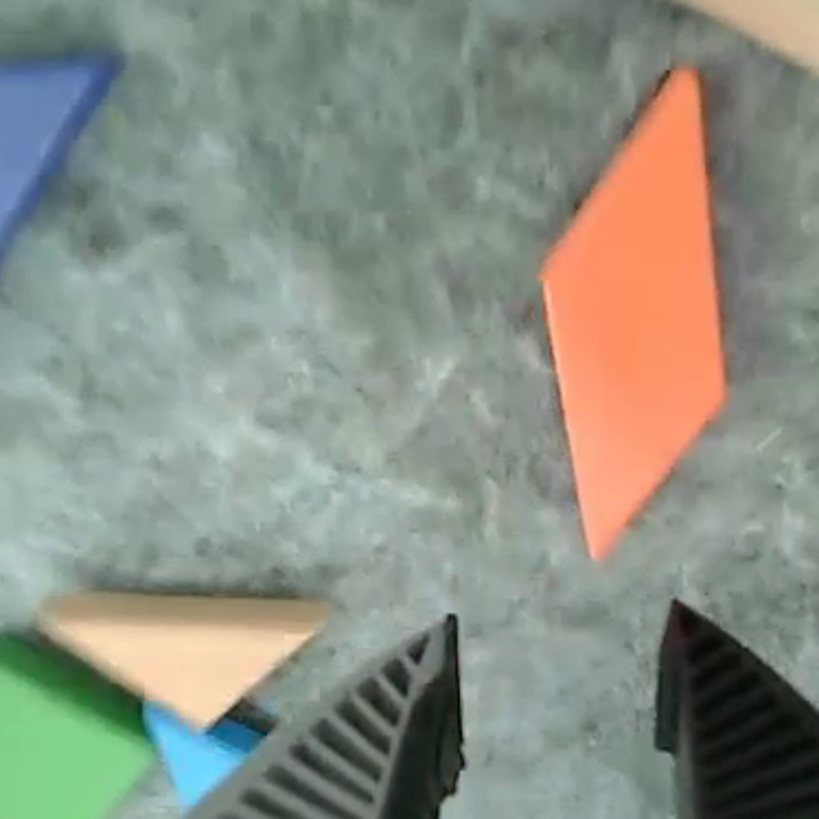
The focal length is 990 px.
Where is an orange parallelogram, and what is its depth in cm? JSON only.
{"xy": [638, 329], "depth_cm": 15.4}
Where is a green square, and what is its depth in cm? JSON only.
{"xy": [20, 741], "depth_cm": 18.8}
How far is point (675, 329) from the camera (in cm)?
15.4
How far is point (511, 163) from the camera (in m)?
0.145
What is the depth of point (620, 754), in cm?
20.1
